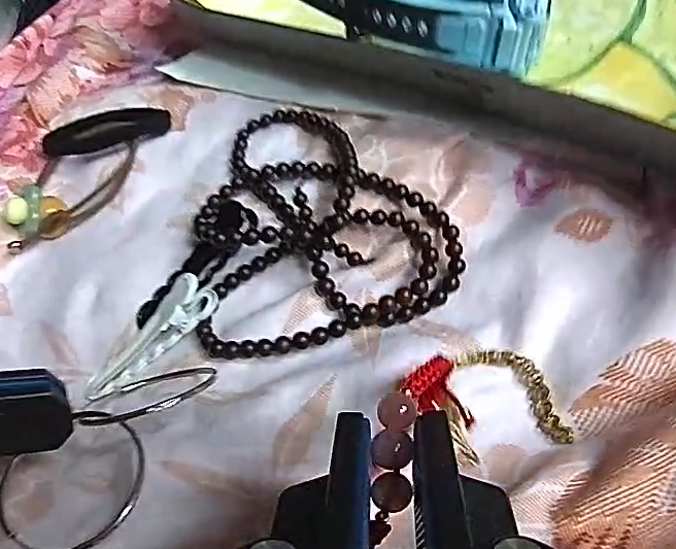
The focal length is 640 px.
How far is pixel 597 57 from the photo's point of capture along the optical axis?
0.752 ft

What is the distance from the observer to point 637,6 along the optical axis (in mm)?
237

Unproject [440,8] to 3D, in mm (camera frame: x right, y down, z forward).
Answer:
(34, -92, 203)

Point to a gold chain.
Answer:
(533, 387)

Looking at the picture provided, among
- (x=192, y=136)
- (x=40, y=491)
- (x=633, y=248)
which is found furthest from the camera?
(x=192, y=136)

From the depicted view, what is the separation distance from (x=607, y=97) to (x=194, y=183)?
168 millimetres

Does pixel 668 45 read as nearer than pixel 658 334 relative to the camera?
No

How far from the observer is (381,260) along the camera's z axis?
0.21 m

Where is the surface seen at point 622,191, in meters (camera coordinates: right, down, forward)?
(0.098, -0.029, 0.203)

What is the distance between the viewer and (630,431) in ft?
0.53

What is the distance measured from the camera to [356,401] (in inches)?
6.83

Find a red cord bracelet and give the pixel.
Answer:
(396,450)

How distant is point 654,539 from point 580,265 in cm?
9.7

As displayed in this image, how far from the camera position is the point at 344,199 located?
220mm

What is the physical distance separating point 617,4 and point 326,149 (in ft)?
0.47

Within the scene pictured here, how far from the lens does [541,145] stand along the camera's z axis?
222 mm

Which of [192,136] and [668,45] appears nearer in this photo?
[668,45]

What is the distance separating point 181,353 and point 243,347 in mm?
25

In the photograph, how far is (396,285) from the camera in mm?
205
